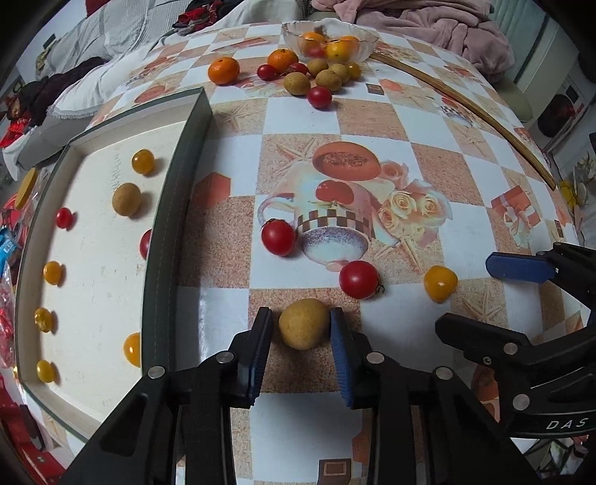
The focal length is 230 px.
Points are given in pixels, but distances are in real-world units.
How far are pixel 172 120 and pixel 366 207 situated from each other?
207mm

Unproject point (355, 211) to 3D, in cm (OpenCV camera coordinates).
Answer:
(3.7, -2.9, 15.0)

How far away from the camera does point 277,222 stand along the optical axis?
0.425 ft

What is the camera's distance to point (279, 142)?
17.1 centimetres

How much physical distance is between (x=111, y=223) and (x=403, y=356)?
0.777 ft

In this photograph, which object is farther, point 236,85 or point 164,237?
point 236,85

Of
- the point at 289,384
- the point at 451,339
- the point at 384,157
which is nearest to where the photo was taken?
the point at 451,339

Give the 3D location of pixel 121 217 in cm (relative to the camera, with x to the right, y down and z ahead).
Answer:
(-14.5, -3.1, 14.4)

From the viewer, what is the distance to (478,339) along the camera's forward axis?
77mm

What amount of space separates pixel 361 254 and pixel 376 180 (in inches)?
2.43

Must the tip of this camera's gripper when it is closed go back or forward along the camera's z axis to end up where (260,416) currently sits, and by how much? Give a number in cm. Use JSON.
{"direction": "back", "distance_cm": 2.3}

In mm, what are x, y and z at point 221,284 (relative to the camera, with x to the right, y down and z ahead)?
(-48, 18, 134)

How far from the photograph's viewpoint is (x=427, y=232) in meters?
0.146

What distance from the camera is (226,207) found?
15.0cm

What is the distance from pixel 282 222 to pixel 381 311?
7.9 centimetres

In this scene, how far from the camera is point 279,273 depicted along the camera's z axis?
0.137 meters

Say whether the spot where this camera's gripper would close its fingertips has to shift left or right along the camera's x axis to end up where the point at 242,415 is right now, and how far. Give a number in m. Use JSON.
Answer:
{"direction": "left", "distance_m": 0.034}

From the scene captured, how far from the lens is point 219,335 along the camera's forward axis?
124 millimetres

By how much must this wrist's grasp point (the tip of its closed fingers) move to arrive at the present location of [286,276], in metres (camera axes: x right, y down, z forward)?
(-0.008, -0.022, 0.005)

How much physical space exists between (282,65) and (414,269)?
25.3cm

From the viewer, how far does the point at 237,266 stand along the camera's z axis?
13.8cm

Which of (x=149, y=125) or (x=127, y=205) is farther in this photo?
(x=149, y=125)

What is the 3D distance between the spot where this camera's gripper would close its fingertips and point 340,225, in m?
0.062

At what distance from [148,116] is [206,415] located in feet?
0.848

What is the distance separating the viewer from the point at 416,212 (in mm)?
151

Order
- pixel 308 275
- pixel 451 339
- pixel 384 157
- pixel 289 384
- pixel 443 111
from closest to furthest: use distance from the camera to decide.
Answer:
pixel 451 339
pixel 289 384
pixel 308 275
pixel 384 157
pixel 443 111

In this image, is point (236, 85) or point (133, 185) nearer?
point (133, 185)
